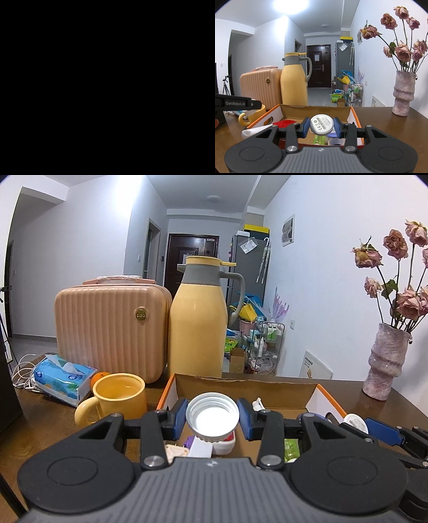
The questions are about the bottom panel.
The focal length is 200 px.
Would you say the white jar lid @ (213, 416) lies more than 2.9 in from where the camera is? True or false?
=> True
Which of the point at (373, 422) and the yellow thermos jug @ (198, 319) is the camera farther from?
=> yellow thermos jug @ (198, 319)
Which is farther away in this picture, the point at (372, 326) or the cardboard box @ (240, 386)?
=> point at (372, 326)
